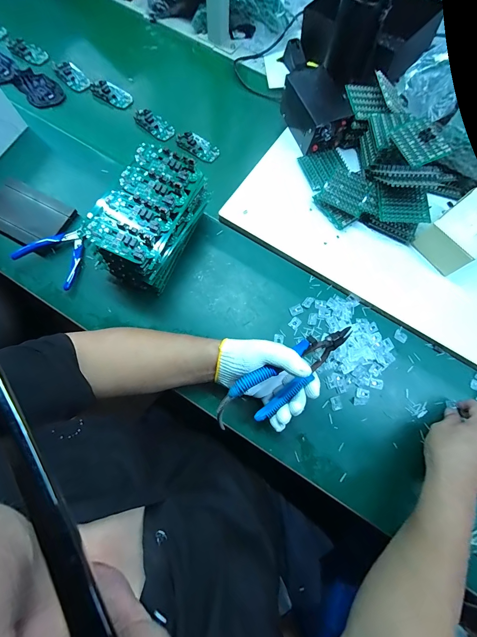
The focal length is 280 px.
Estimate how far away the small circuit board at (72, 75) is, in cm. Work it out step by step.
Endpoints: (58, 63), (86, 91)
Real size ≈ 8.2 cm
Size in the image = √((86 - 58)² + (91 - 63)²) = 40 px
Distance = focal length · real size / size in the image = 280 · 8.2 / 40 = 57.4 cm
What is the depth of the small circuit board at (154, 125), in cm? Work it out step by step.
Endpoints: (136, 111), (172, 138)
Real size ≈ 9.3 cm
Size in the image = √((172 - 136)² + (138 - 111)²) = 45 px
Distance = focal length · real size / size in the image = 280 · 9.3 / 45 = 57.9 cm
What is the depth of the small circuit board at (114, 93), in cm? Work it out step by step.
Endpoints: (92, 83), (131, 105)
Real size ≈ 9.6 cm
Size in the image = √((131 - 92)² + (105 - 83)²) = 45 px
Distance = focal length · real size / size in the image = 280 · 9.6 / 45 = 59.7 cm
